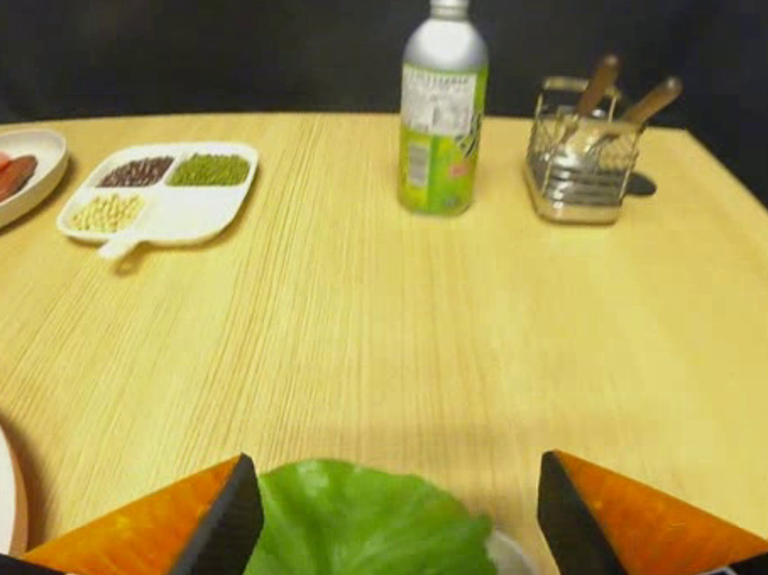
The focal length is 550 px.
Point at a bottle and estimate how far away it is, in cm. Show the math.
Location: (442, 102)
Edge pixels: (400, 97), (484, 101)
Span in pixels = sqrt((484 - 400)^2 + (101 - 97)^2) = 84 px
True span: about 6.0 cm
Distance from the camera = focal length * true span / span in pixels = 550 * 6.0 / 84 = 39.3 cm
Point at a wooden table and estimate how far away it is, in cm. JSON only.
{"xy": [354, 318], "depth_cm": 33.6}
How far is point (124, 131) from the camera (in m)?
0.574
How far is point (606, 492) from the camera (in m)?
0.112
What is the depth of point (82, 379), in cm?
27.7
